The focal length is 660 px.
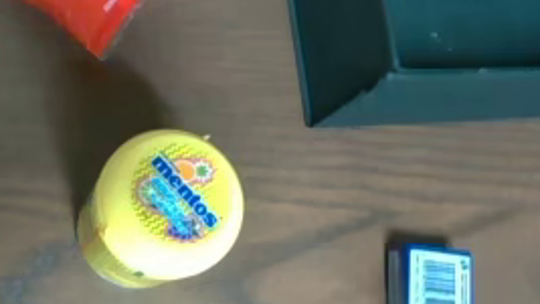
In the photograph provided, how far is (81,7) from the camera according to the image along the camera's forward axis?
31.5cm

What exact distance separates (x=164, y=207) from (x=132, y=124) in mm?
111

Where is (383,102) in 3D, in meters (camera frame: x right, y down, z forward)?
(0.053, -0.023, 0.345)

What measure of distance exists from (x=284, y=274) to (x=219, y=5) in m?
0.150

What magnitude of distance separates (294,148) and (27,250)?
6.00 inches

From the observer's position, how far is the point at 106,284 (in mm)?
310

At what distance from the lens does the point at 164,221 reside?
0.235 metres

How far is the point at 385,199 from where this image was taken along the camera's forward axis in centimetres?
38.1

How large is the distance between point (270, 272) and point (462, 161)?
0.135m

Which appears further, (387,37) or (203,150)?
(387,37)

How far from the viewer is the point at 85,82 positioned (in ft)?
1.091

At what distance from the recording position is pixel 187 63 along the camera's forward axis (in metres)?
0.357

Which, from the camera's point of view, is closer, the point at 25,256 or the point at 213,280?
the point at 25,256

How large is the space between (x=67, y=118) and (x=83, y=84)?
0.81 inches

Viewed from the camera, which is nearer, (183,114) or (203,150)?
(203,150)

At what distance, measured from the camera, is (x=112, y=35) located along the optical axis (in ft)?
1.049

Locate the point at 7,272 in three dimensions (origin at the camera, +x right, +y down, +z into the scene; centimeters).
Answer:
(-12.4, 5.7, 29.3)

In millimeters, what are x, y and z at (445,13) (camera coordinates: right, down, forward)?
(99, -80, 426)

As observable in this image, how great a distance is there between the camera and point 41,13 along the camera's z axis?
1.091 feet

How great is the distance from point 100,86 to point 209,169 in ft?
0.382

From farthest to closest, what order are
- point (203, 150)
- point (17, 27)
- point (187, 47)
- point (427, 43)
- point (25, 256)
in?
point (427, 43)
point (187, 47)
point (17, 27)
point (25, 256)
point (203, 150)

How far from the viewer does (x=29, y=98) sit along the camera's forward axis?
0.319 meters

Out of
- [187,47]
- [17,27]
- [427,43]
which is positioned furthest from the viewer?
[427,43]
